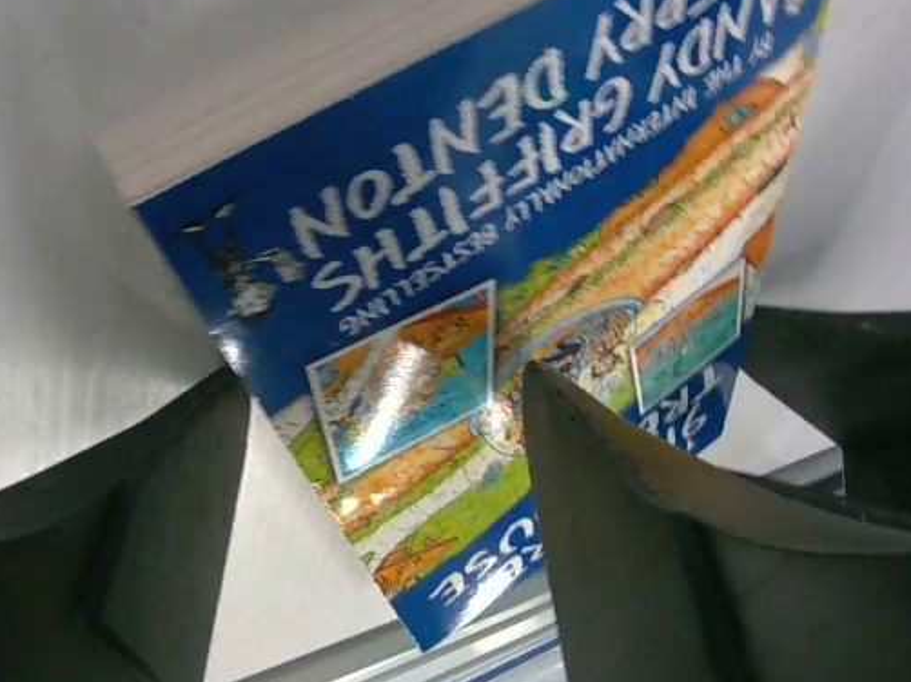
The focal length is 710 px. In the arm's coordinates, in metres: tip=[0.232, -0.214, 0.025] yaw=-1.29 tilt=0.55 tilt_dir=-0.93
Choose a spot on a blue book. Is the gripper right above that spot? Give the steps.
Blue book: pixel (510, 164)
Where the gripper would land: (382, 382)
Error right in the image: about 0.018 m
Error up in the image: about 0.052 m
Image right, in the arm's axes = (cos(yaw), sin(yaw)) = (cos(-1.29), sin(-1.29)) = (0.277, -0.961)
Image up, in the arm's axes = (-sin(yaw), cos(yaw)) = (0.961, 0.277)
Move = error right * image right + error up * image up = 0.018 * (0.277, -0.961) + 0.052 * (0.961, 0.277) = (0.055, -0.003) m
Target = tip + move = (0.232, -0.214) + (0.055, -0.003) = (0.287, -0.217) m
Length of the move = sqrt(0.055^2 + (-0.003)^2) = 0.055 m
Lined up (within 0.02 m)? 0.055 >= 0.02, so no
